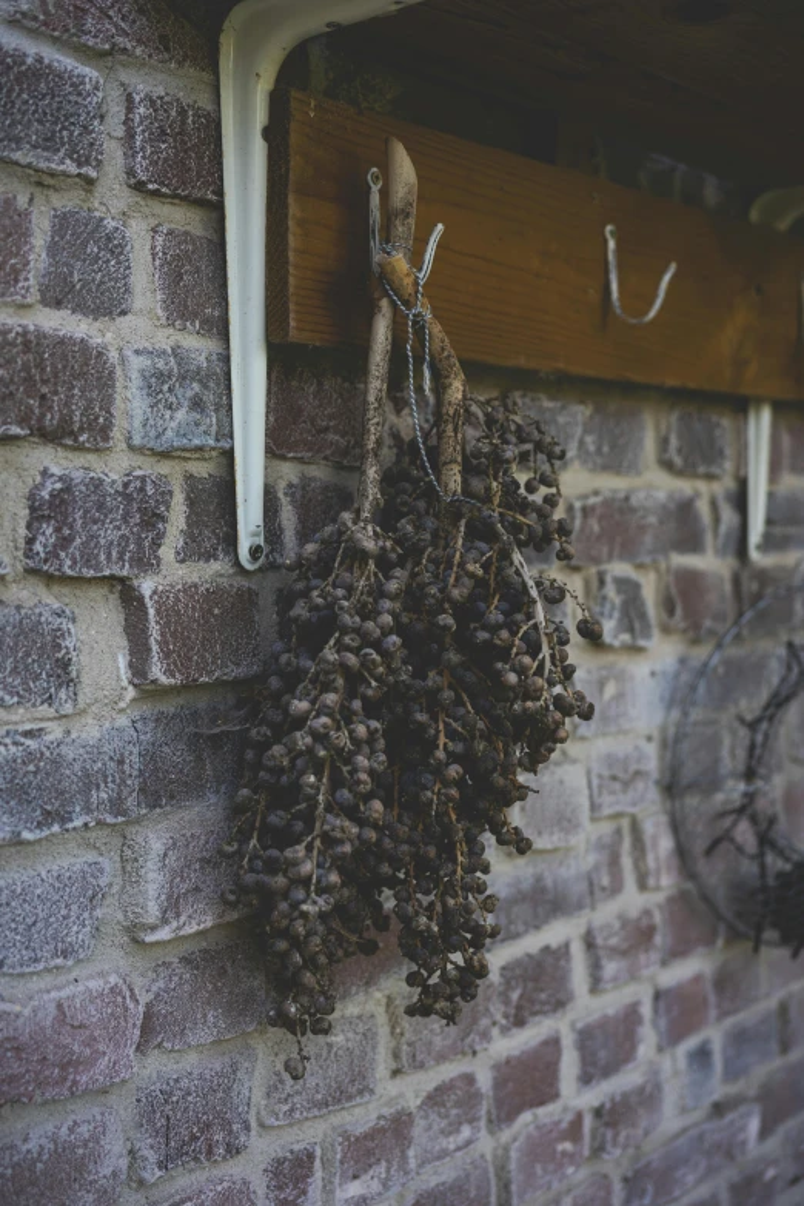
**How far does the weathered brick @ column 96, row 522 lie from the point of view of this shot?
Options: 1.31 m | 0.90 m | 0.42 m | 0.62 m**
1.31 m

